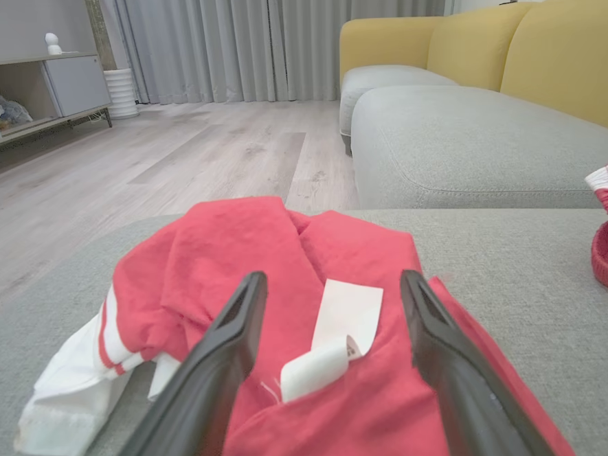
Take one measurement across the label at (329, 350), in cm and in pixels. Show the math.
Actual size ≈ 4.8 cm
Edge pixels: (308, 393), (362, 285)
Size in pixels = √((362 − 308)² + (393 − 285)²) = 121 px
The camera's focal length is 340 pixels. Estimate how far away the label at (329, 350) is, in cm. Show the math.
Distance = focal length × actual size ÷ size in pixels = 340 × 4.8 ÷ 121 = 13.5 cm
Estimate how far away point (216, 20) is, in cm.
296.3
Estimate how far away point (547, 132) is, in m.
0.62
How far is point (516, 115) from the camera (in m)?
0.76
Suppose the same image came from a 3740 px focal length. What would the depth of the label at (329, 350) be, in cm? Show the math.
Distance = focal length × actual size ÷ size in pixels = 3740 × 4.8 ÷ 121 = 148.4 cm
